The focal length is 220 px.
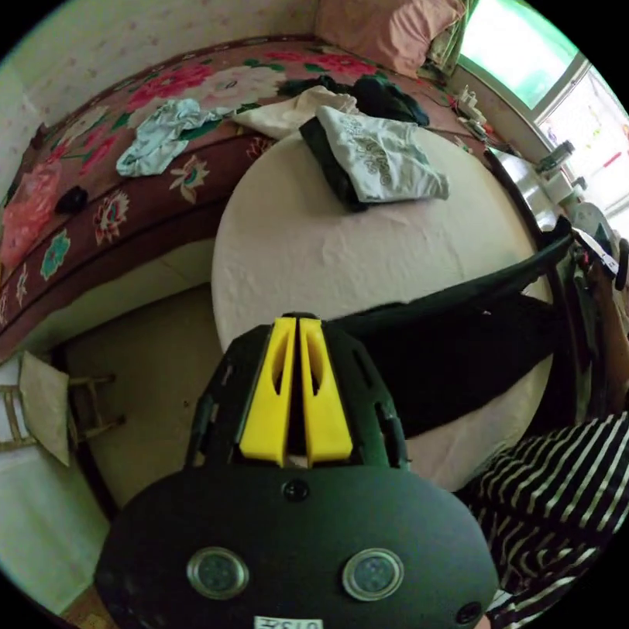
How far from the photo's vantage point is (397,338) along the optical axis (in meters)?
0.448

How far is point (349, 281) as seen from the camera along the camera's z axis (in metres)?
0.468

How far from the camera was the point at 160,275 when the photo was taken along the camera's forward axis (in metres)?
0.801

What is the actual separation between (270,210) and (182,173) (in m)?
0.390

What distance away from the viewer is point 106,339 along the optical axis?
111.1 cm

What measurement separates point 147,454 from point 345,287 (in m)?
1.687

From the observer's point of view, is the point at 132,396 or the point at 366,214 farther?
the point at 132,396

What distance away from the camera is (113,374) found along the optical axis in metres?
1.084

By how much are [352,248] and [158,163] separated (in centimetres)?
72.8

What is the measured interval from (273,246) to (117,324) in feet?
4.889

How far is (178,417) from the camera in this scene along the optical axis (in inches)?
44.50

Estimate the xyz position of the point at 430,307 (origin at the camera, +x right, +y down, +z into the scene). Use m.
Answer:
(0.272, -0.017, 0.470)

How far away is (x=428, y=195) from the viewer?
518mm

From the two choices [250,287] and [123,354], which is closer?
[250,287]

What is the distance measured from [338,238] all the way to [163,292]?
3.271 feet

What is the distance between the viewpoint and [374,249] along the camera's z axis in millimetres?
492

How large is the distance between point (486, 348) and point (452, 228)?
1.159 ft

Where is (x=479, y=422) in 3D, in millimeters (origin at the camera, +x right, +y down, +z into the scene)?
(459, 289, 453)

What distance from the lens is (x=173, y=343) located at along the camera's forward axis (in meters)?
1.205

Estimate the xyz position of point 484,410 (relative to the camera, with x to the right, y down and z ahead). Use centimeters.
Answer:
(47.9, 26.0, 46.2)

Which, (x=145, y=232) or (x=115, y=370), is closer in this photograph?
(x=145, y=232)
